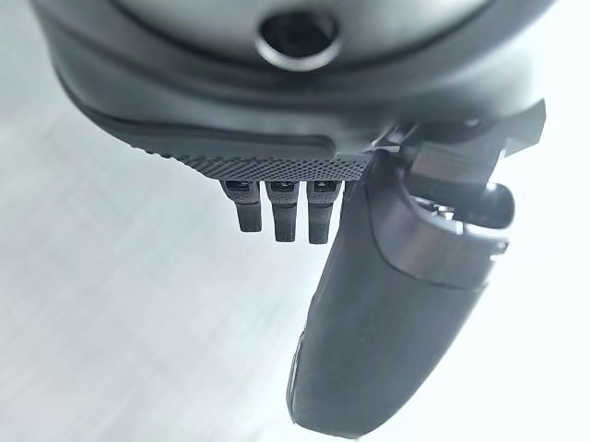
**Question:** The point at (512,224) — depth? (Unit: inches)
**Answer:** About 2.2 in.

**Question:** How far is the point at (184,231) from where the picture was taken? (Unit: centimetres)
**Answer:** It's roughly 63.2 cm from the lens.

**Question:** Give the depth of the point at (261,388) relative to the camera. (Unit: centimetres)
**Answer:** Depth: 60.4 cm.

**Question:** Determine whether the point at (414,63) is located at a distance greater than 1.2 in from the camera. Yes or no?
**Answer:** Yes.

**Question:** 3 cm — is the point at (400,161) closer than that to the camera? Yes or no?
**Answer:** No.

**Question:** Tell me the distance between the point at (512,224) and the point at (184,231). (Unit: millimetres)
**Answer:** Just about 658 mm.

